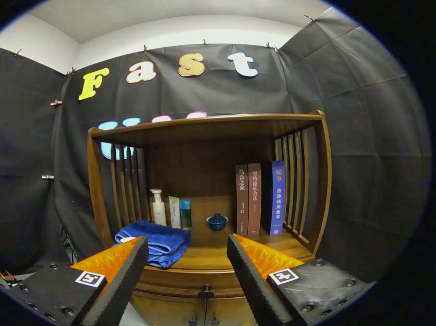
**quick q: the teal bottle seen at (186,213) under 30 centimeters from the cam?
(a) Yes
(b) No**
b

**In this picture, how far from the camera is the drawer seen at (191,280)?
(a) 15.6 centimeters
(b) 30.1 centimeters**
b

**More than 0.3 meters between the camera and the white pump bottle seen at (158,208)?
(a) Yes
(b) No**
a

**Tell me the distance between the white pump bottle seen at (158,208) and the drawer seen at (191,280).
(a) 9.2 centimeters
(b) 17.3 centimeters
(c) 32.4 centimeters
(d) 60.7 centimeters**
c

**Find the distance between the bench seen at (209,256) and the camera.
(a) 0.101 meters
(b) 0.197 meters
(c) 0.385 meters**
c

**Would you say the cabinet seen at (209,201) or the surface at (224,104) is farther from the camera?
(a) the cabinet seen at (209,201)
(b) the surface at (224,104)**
b

